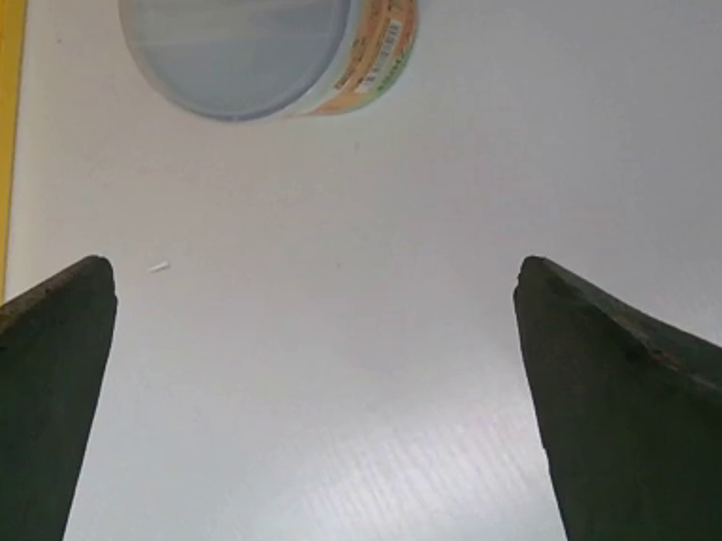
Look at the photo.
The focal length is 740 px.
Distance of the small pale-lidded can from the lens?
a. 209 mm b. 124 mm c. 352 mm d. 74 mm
a.
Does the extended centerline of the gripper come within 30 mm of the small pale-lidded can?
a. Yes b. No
a.
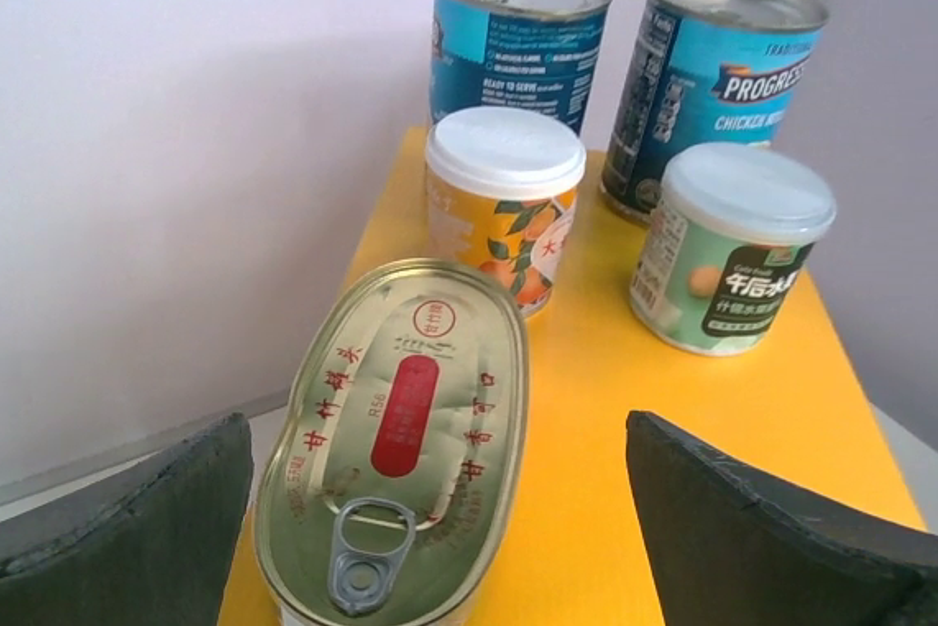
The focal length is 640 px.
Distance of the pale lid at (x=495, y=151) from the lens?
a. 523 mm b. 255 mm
b.
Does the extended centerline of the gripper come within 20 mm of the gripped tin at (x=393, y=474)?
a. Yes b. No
b.
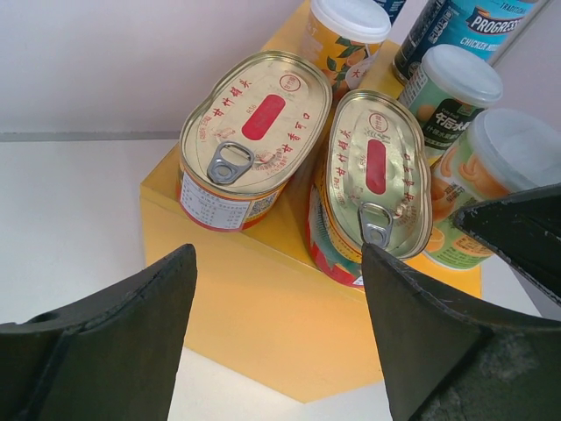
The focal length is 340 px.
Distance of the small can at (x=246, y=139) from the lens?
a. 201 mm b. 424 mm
a.
